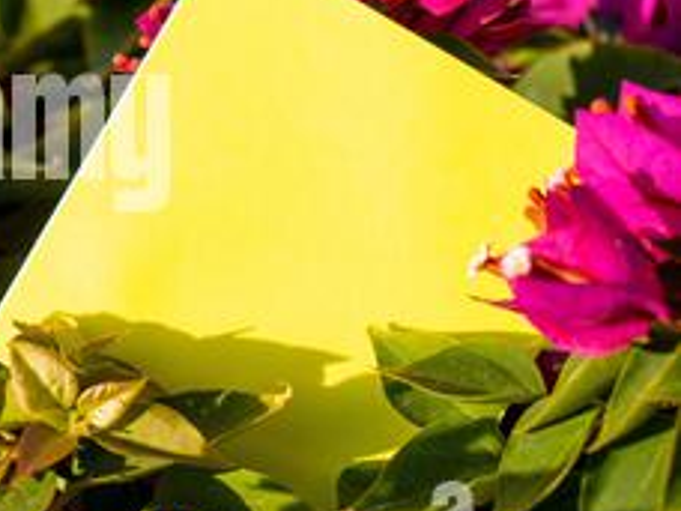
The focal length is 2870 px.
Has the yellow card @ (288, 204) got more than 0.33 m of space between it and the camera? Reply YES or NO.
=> YES
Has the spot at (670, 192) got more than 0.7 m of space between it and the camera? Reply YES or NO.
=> NO
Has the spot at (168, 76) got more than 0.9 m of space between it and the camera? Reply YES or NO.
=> NO
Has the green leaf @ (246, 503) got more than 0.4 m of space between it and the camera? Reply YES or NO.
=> YES
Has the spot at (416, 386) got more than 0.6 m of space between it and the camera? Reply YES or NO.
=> NO
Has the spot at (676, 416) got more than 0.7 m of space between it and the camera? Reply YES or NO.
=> NO
